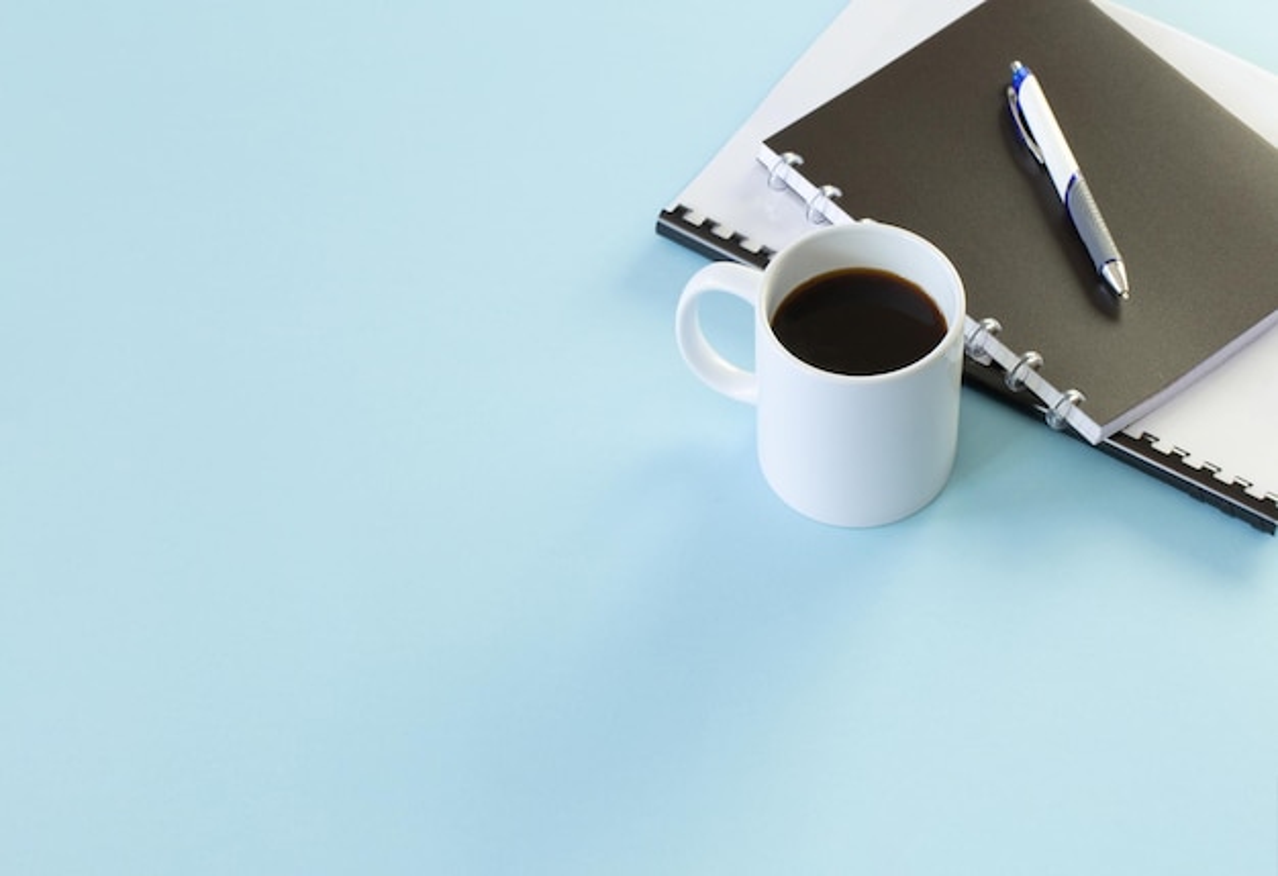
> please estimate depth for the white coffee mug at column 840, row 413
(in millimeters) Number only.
1042
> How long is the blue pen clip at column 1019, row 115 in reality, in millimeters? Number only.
44
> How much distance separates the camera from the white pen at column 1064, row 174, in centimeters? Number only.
114.9
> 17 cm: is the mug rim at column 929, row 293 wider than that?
no
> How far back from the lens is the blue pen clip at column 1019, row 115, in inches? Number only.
46.5
